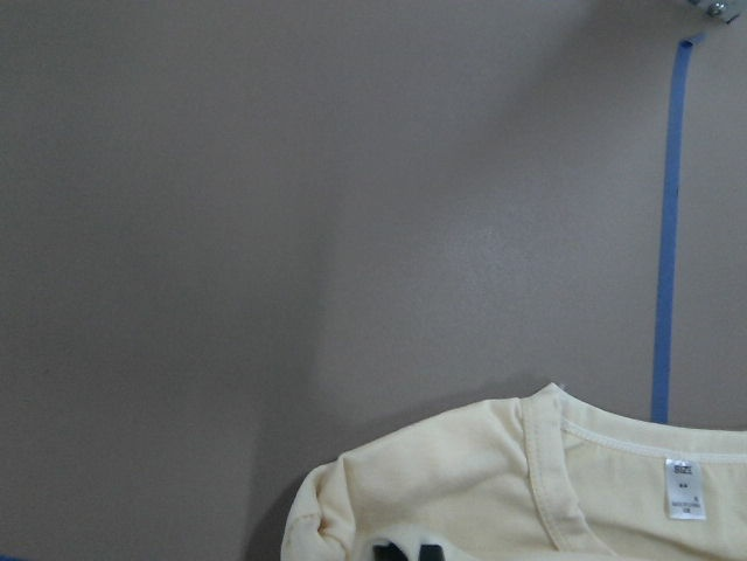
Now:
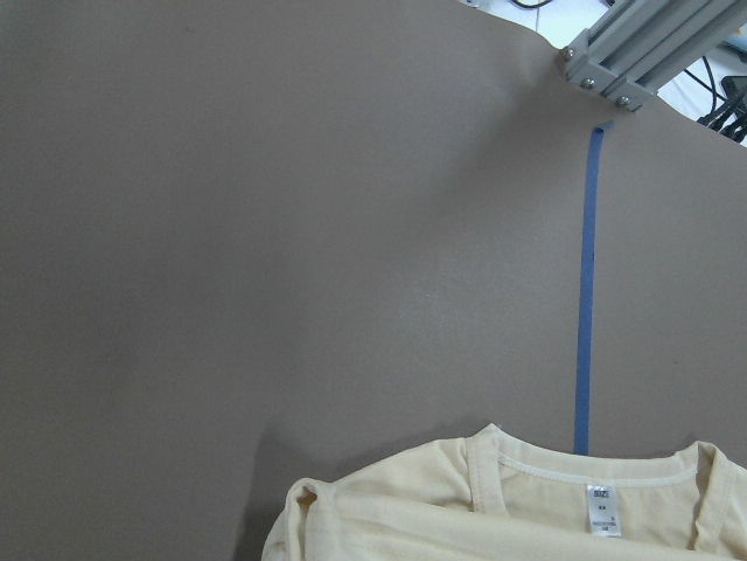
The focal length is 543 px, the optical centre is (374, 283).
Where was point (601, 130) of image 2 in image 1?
[689, 43]
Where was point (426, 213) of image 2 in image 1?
[478, 135]
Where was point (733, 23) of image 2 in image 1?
out of view
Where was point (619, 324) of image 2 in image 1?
[707, 272]
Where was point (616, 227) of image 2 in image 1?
[706, 158]
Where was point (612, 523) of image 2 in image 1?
[695, 504]
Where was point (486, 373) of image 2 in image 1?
[547, 324]
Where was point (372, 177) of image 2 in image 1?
[415, 91]
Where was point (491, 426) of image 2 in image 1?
[553, 385]
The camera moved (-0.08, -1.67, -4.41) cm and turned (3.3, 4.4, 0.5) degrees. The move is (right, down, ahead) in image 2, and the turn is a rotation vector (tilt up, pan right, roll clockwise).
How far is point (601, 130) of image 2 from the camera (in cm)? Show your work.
Match in image 1: (689, 43)
Lens distortion: small
Without the rotation = (689, 43) rotated by (-3.3, -4.4, -0.5) degrees = (627, 86)
Parallax in y = 86 - 130 = -44 px
Pixels from centre = 86 - 283 = -197 px
Depth = (focal length * move down - pixels from centre * move ahead) / parallax = (543 * (-1.67) - (-197) * (-4.41)) / (-44) = (-906.81 - 868.77) / (-44) = -1775.58 / (-44) = 40.4 cm
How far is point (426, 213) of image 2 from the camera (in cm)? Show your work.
Match in image 1: (478, 135)
Lens distortion: small
Without the rotation = (478, 135) rotated by (-3.3, -4.4, -0.5) degrees = (433, 169)
Parallax in y = 169 - 213 = -44 px
Pixels from centre = 169 - 283 = -114 px
Depth = (focal length * move down - pixels from centre * move ahead) / parallax = (543 * (-1.67) - (-114) * (-4.41)) / (-44) = (-906.81 - 502.74) / (-44) = -1409.55 / (-44) = 32.0 cm
